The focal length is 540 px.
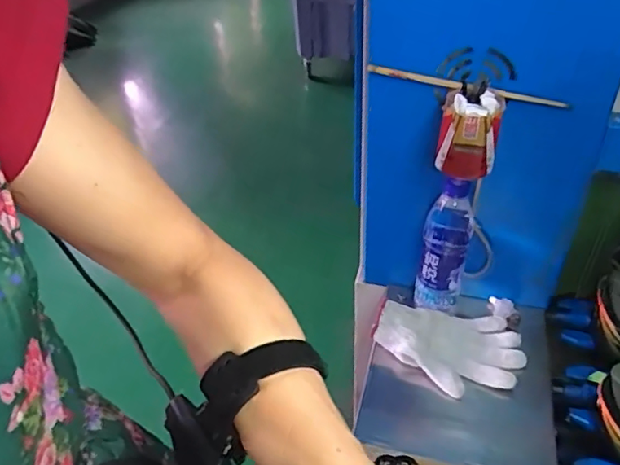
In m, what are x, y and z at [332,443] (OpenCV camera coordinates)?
(0.013, 0.116, 0.297)

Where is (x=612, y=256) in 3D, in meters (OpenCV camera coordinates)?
(0.447, 0.036, 0.798)

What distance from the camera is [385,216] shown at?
2.697 feet

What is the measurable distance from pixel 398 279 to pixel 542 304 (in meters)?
0.210

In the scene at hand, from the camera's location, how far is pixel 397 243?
82.6cm

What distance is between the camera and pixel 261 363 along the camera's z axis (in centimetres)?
33.1

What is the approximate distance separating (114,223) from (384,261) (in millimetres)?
586

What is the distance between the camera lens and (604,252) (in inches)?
31.36

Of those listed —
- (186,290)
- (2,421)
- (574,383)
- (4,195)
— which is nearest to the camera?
(2,421)

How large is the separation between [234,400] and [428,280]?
47.8 cm

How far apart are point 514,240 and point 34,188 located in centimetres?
63.7

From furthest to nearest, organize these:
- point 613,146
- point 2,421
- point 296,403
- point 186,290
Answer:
1. point 613,146
2. point 186,290
3. point 296,403
4. point 2,421

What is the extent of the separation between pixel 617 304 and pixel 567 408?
15.4 cm

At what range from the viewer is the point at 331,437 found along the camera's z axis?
0.982 feet

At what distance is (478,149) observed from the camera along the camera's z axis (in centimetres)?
60.2

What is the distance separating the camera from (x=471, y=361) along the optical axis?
0.721 metres

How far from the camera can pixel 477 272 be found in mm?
784

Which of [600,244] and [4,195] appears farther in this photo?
[600,244]

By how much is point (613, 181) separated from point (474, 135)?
0.821 feet

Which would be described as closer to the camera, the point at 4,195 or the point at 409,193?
the point at 4,195

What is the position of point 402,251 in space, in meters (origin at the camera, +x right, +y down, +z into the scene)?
(0.141, 0.029, 0.822)

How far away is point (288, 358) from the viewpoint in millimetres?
335

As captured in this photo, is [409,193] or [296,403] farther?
[409,193]
